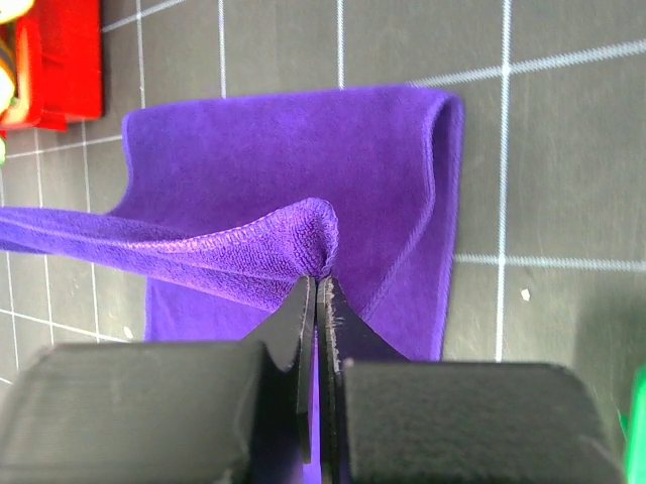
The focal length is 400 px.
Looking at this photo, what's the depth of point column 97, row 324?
About 446 millimetres.

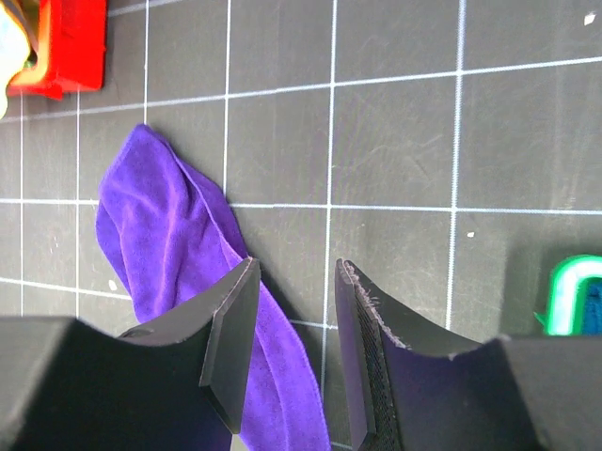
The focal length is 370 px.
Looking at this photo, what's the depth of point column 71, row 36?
About 370 millimetres.

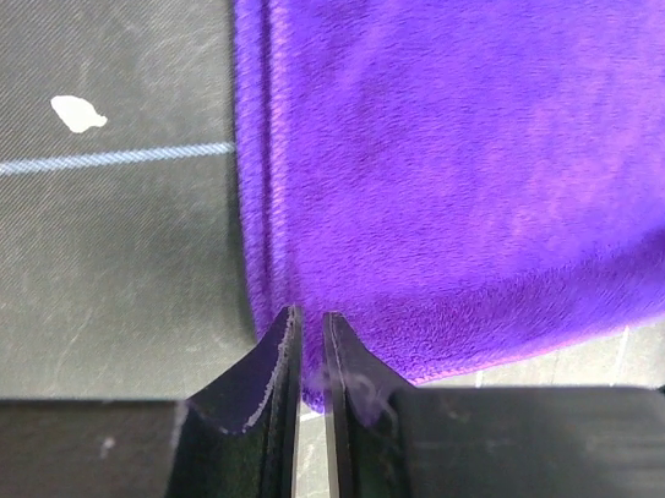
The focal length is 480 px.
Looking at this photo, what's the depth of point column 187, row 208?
About 141 millimetres.

